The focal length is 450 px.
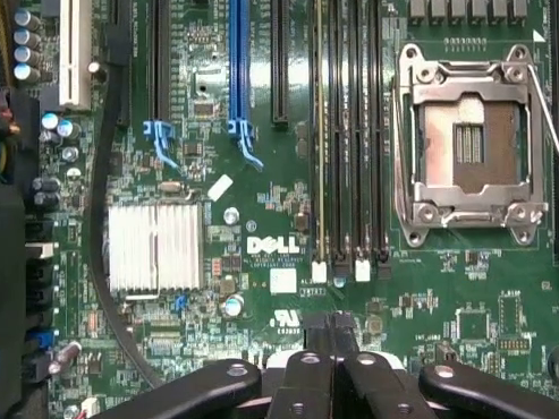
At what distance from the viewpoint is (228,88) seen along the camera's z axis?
0.228 meters

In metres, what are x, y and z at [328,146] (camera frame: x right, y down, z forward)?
(0.025, -0.032, 0.224)

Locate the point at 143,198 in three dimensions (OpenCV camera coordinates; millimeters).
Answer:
(-69, -6, 230)

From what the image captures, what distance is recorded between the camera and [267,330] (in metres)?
0.227

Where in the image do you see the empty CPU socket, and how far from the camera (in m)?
[468,146], 0.221 m

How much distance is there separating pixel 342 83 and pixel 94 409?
0.685 ft

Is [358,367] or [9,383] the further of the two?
[9,383]

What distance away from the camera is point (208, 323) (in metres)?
0.228

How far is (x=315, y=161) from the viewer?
225 mm

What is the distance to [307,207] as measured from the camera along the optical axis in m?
0.226

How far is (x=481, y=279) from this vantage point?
0.733 ft

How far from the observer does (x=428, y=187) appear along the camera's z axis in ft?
0.717

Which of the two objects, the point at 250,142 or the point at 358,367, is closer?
the point at 358,367

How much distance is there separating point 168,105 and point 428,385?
182mm

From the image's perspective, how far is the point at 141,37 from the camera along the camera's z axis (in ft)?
0.753

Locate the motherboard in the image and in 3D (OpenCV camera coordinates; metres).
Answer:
(274, 245), at (-0.002, 0.018, 0.226)

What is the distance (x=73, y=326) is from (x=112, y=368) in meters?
0.029

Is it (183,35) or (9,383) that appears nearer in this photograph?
(9,383)

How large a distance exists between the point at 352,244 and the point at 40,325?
0.160 m
